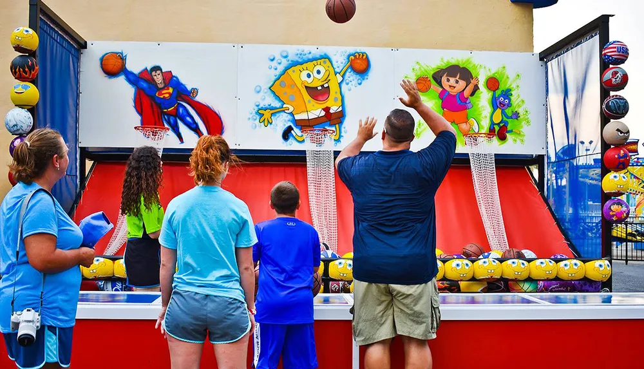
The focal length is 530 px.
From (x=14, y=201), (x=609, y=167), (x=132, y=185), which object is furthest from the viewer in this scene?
(x=609, y=167)

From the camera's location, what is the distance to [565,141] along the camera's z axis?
22.0 ft

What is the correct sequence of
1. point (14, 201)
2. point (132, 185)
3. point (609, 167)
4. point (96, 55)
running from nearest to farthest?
point (14, 201)
point (132, 185)
point (609, 167)
point (96, 55)

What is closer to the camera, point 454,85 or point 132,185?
point 132,185

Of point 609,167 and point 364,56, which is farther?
point 364,56

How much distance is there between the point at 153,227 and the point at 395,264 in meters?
2.02

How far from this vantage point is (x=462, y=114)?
22.8 feet

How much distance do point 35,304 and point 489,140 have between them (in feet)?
19.0

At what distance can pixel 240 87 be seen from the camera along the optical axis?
22.2 ft

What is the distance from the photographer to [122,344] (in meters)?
3.23

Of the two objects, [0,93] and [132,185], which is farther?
[0,93]

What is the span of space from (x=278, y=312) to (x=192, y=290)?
783mm

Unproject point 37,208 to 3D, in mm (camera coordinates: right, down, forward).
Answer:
(-1195, 103, 2225)

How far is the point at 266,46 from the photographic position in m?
6.79

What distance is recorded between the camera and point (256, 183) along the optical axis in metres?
6.80

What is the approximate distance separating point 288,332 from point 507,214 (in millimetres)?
4637

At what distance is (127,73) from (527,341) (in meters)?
5.54

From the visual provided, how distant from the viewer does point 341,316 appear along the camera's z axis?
3.30 metres

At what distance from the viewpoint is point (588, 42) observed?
6207 millimetres

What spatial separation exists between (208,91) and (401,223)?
457 cm

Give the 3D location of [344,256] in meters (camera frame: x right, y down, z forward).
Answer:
(0.24, 0.76, 5.57)

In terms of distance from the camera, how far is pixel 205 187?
2.41 metres

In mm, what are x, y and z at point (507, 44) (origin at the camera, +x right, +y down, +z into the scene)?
(2708, -2046, 7711)
